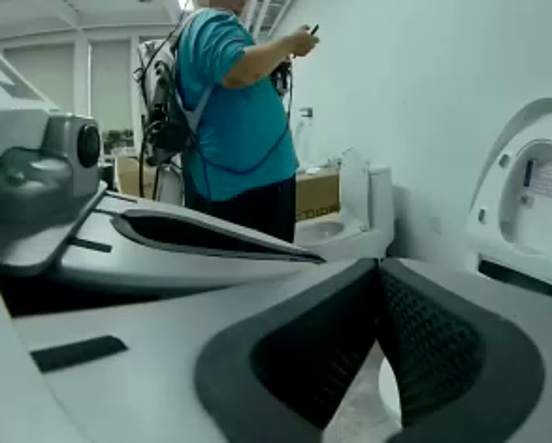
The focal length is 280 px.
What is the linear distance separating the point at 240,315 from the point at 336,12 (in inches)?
97.39

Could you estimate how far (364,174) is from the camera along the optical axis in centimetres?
144.9

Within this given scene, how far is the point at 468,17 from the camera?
0.705 meters

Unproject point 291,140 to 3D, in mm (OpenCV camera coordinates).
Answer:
(51, -319, 1142)

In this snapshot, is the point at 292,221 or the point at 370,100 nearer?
the point at 292,221

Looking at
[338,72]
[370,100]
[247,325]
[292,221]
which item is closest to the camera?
[247,325]

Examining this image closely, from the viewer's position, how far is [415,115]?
121.6cm

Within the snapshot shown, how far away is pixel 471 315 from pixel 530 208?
0.858 m

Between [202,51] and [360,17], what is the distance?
1297 millimetres

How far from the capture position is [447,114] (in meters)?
0.987

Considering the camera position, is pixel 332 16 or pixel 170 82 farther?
pixel 332 16

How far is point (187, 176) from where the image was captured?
1.097 meters

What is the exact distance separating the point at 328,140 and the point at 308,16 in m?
1.420

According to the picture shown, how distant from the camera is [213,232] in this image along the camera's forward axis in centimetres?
15.6

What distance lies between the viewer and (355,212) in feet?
5.442

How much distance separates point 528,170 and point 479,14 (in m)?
0.625

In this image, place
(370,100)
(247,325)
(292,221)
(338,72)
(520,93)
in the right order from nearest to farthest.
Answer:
1. (247,325)
2. (520,93)
3. (292,221)
4. (370,100)
5. (338,72)

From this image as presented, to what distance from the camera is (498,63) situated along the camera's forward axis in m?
0.652

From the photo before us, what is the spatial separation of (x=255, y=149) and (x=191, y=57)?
38.3 centimetres

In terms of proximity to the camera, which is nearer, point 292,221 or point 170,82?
point 170,82

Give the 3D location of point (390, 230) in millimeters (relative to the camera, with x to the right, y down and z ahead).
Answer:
(622, 77, 1543)

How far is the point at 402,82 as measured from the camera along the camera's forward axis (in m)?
1.244

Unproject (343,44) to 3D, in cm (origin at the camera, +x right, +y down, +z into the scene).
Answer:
(44.1, -131.0, 182.8)
